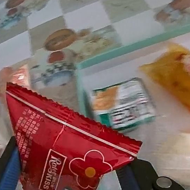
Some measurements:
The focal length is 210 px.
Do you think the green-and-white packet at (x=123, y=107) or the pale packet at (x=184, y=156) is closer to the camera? The pale packet.
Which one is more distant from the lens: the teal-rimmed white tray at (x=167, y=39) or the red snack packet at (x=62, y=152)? The teal-rimmed white tray.
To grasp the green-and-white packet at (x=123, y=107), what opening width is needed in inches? 2.4 inches.
